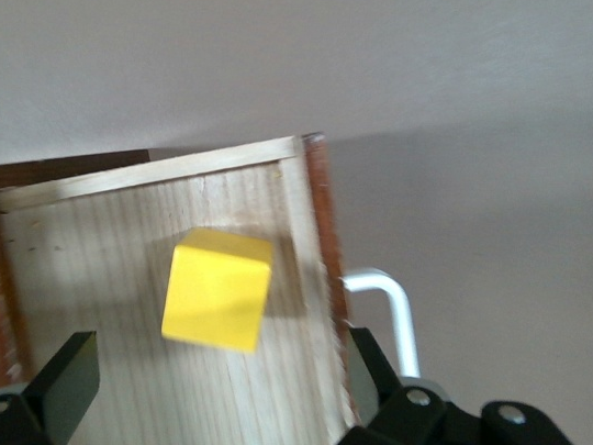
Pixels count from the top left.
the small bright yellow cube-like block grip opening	44 millimetres
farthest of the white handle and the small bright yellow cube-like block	the white handle
